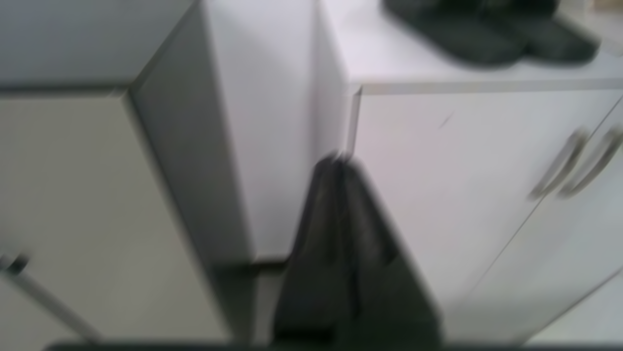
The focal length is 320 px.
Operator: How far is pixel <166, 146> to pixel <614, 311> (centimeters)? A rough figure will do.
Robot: The distance of pixel <166, 146> from pixel <614, 311> is about 69 cm.
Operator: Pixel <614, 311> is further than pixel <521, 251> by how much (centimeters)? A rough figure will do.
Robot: Pixel <614, 311> sits deeper in the scene than pixel <521, 251>, by 11 cm.
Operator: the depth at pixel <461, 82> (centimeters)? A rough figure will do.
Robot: The distance from the camera to pixel <461, 82> is 22 cm.
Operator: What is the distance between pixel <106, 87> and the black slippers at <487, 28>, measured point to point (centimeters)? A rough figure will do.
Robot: Going straight from pixel <106, 87> to the black slippers at <487, 28> covers 28 cm.
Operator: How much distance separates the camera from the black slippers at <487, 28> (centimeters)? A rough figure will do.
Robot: Measured from the camera, the black slippers at <487, 28> is 25 cm away.
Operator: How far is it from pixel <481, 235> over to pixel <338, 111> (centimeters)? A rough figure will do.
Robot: Taking depth into account, pixel <481, 235> and pixel <338, 111> are 23 cm apart.
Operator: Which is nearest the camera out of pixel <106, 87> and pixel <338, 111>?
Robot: Of the two, pixel <106, 87> and pixel <338, 111>, the one nearest the camera is pixel <106, 87>.
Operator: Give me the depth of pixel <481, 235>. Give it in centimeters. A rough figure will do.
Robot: Pixel <481, 235> appears at a camera distance of 36 cm.
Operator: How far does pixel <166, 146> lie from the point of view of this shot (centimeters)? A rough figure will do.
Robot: Seen from the camera, pixel <166, 146> lies at a depth of 26 cm.
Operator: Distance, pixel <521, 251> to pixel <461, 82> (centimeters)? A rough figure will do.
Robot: As the crow flies, pixel <521, 251> to pixel <461, 82> is 28 cm.
